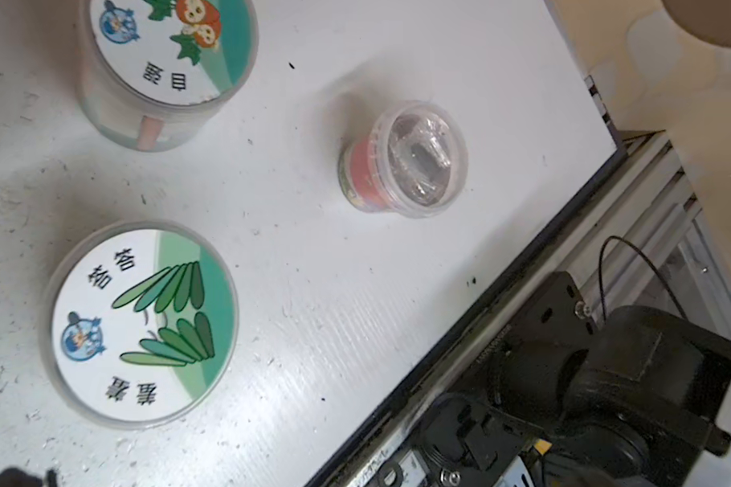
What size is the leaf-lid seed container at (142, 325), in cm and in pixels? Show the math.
Actual span ≈ 7.7 cm
Edge pixels: (49, 324), (238, 324)
Span in the image = 238 − 49 = 189 px
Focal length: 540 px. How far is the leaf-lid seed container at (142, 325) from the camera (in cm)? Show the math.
Depth = focal length × actual span ÷ span in the image = 540 × 7.7 ÷ 189 = 22.0 cm
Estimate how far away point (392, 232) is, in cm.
39.1
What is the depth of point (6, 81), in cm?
29.3
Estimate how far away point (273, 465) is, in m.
0.33
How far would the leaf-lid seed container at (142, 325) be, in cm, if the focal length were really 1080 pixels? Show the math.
Depth = focal length × actual span ÷ span in the image = 1080 × 7.7 ÷ 189 = 44.0 cm
